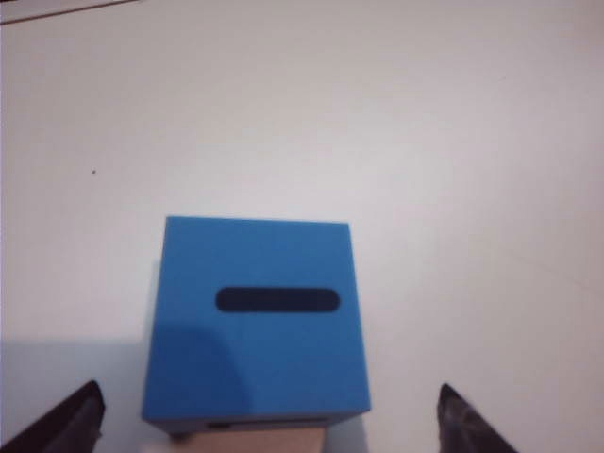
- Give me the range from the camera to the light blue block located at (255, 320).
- 10.4 centimetres from the camera.
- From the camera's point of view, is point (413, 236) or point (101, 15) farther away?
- The more distant is point (101, 15).
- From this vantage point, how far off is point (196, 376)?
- 9.6 centimetres, roughly.
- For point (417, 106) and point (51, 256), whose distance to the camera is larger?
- Point (417, 106) is further.
